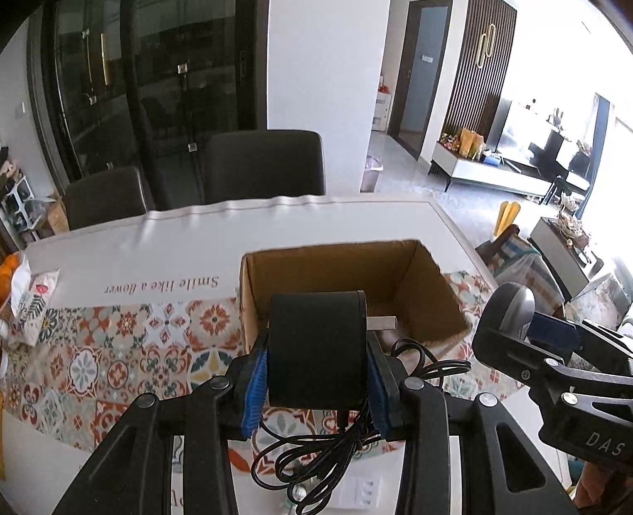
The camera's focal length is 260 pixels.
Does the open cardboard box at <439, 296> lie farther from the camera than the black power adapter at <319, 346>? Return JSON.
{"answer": true}
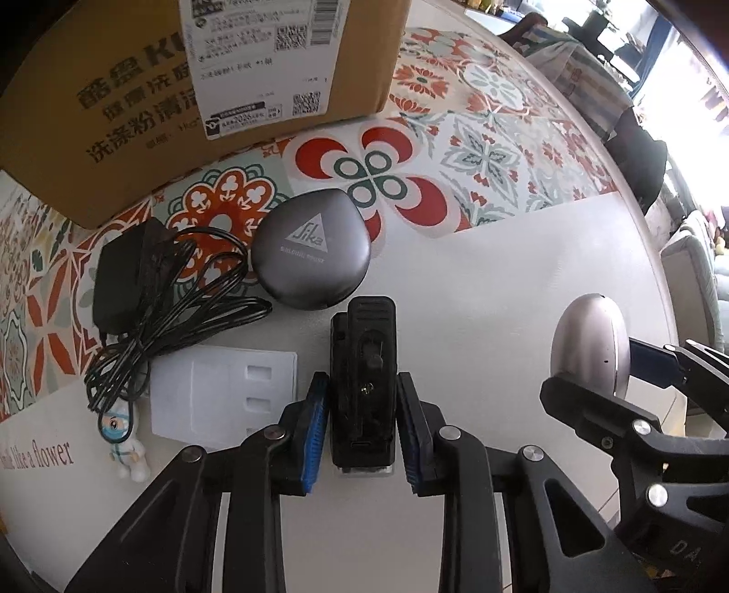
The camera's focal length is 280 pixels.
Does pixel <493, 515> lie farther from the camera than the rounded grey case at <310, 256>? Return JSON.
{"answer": false}
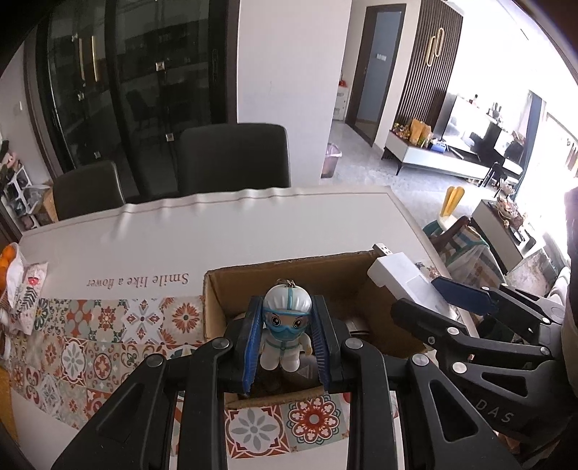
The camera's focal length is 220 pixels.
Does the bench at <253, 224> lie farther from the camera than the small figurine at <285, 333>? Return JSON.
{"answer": true}
